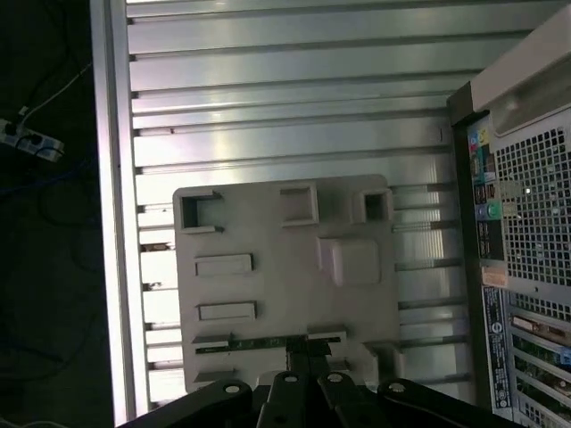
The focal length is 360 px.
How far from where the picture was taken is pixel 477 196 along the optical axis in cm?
34.1

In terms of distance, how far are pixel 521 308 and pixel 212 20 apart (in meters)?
0.41

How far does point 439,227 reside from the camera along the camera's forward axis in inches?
14.36

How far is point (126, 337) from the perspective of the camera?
0.36 m

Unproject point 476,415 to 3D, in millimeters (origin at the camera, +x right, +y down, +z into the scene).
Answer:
(54, 55, 99)

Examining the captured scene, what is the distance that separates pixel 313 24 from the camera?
0.37 metres

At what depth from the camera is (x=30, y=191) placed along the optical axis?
1171 mm

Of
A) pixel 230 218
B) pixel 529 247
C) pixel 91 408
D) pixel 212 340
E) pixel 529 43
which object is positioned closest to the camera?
pixel 529 43

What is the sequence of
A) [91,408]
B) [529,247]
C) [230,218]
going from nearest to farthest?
[529,247], [230,218], [91,408]

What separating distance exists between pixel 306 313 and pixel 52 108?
4.117 feet

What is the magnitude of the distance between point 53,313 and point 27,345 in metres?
0.14

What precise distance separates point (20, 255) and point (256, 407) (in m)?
1.36

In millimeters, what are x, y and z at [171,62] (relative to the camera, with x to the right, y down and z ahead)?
(-117, -163, 366)

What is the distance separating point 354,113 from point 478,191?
144 mm

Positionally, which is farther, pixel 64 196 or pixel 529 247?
pixel 64 196

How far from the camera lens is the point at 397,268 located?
362mm

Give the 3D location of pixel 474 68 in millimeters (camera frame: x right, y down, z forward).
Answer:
(201, -160, 370)

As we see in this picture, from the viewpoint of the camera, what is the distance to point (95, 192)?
117.9 centimetres

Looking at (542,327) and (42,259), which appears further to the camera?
(42,259)

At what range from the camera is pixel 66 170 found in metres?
1.18

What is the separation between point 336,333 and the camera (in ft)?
1.08

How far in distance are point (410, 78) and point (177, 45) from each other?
24.8cm

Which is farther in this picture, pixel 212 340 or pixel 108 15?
pixel 108 15
